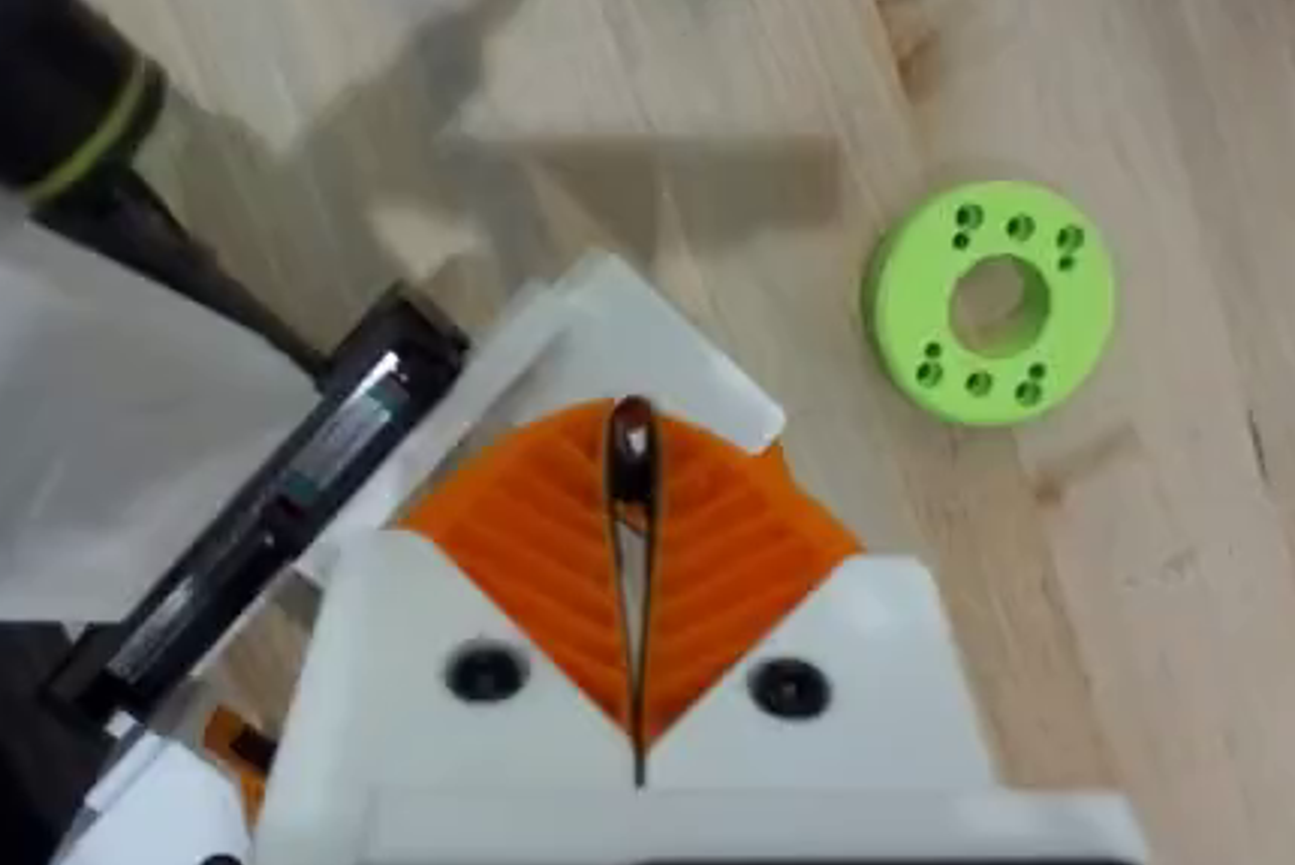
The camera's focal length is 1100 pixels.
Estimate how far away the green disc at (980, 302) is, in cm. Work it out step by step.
Actual span ≈ 9.0 cm
Edge pixels: (865, 302), (1112, 302)
Span in the image = 1112 - 865 = 247 px
Depth = focal length · actual span / span in the image = 1100 · 9.0 / 247 = 40.1 cm
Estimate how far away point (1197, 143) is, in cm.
40.7
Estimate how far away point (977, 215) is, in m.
0.391
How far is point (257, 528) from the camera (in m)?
0.203
